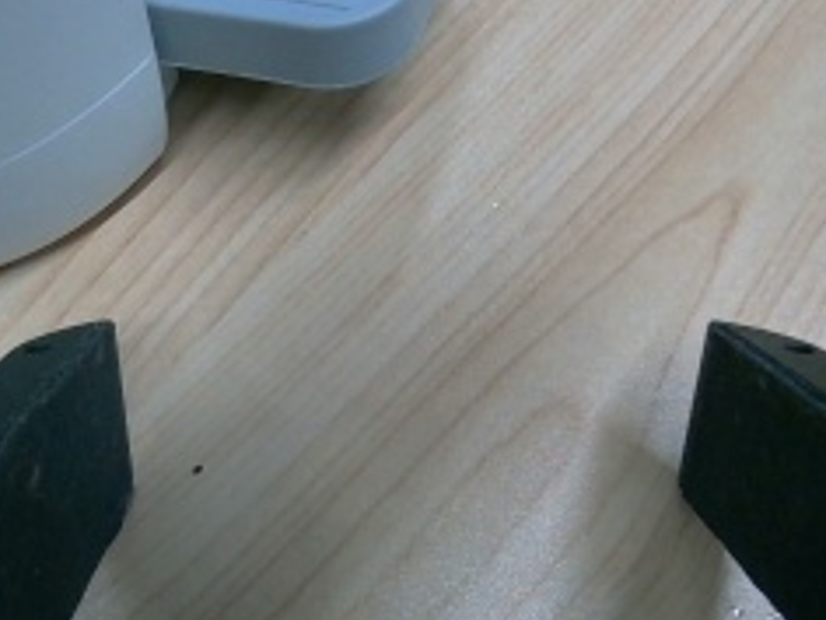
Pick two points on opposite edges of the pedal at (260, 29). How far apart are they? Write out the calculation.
Actual size ≈ 3.6 cm
Opposite edges: (152, 29), (421, 29)
Size in the image = 421 - 152 = 269 px
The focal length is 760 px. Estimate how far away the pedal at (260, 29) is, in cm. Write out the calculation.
Distance = focal length × actual size / size in the image = 760 × 3.6 / 269 = 10.2 cm
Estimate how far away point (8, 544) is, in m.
0.060
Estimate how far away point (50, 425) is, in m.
0.067
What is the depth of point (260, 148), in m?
0.127
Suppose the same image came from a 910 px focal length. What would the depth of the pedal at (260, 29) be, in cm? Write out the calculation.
Distance = focal length × actual size / size in the image = 910 × 3.6 / 269 = 12.2 cm
